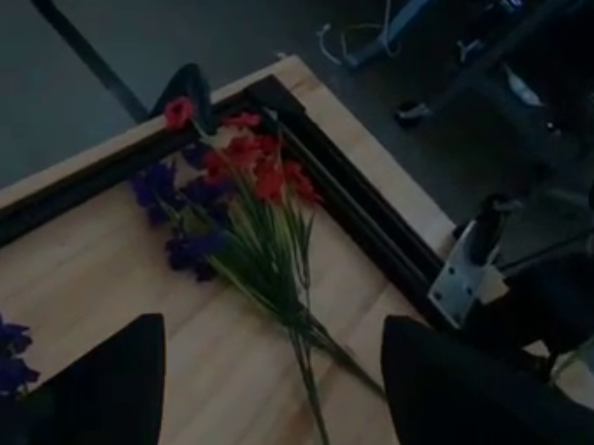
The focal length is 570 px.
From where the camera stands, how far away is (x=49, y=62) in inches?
68.81

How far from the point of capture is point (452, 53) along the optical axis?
3.609 m

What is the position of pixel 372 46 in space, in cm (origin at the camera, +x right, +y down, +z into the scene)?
(37.6, -90.4, 302.2)

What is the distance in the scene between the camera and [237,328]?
480mm

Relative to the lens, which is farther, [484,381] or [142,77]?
[142,77]

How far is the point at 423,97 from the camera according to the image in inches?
121.64

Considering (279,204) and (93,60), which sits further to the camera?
(93,60)

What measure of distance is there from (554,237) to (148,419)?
3116mm

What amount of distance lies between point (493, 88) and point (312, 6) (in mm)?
1020

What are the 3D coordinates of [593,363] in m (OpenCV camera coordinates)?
(1.238, 0.598, 2.520)

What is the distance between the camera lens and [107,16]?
2.033m

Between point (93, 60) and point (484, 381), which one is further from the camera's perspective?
point (93, 60)

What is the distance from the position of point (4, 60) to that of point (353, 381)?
159.1cm

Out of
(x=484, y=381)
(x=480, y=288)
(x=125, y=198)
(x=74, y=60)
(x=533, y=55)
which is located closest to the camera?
(x=484, y=381)

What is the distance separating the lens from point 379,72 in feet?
9.767

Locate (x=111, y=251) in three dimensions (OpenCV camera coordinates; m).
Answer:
(-0.151, 0.023, 0.447)

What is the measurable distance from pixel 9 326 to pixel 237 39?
2.262 metres

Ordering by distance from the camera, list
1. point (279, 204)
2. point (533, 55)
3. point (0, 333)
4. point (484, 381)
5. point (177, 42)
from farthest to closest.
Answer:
1. point (533, 55)
2. point (177, 42)
3. point (279, 204)
4. point (0, 333)
5. point (484, 381)

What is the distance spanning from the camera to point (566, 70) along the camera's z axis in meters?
2.848

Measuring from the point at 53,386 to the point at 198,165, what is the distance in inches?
17.87

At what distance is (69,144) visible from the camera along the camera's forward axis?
5.291 ft

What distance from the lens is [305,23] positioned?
2838 millimetres

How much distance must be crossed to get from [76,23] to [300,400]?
1.835m
